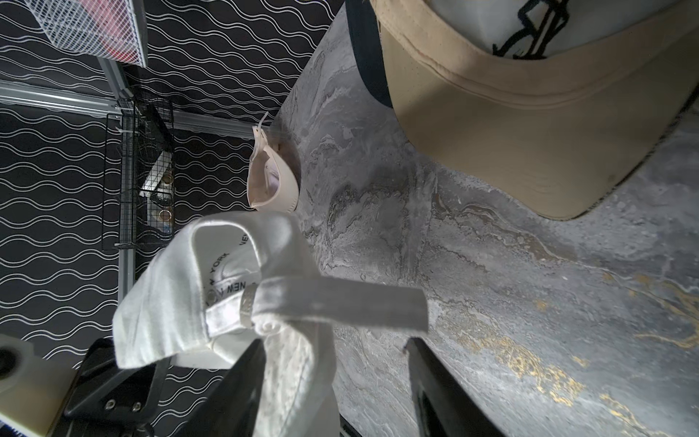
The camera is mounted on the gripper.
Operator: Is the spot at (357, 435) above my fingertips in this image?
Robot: No.
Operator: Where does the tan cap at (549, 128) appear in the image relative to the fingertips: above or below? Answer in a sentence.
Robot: The tan cap at (549, 128) appears above the fingertips in the image.
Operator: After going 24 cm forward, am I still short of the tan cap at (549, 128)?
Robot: no
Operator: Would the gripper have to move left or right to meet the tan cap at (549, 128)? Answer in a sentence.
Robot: Compared with the jaws, the tan cap at (549, 128) is off to the right.
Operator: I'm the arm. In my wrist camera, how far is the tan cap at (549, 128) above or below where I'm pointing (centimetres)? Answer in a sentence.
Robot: The up/down move of the end effector in its own frame that lines it up with the tan cap at (549, 128) is 6.4 cm up.
